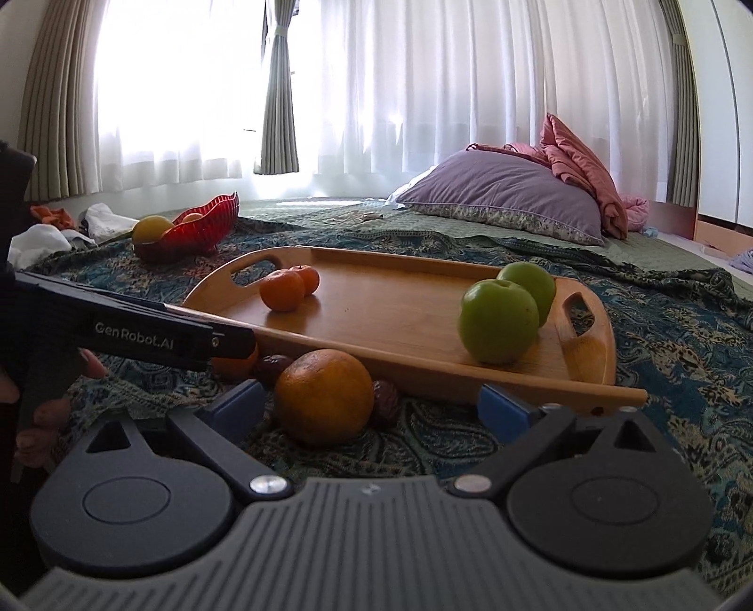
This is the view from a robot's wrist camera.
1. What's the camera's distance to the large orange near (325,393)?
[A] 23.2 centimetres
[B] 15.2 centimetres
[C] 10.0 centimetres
B
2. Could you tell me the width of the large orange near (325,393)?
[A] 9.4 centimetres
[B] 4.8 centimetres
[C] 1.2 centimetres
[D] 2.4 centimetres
B
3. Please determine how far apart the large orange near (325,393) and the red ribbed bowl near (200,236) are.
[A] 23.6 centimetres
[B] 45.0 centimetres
B
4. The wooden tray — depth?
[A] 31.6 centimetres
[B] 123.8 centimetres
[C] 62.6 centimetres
A
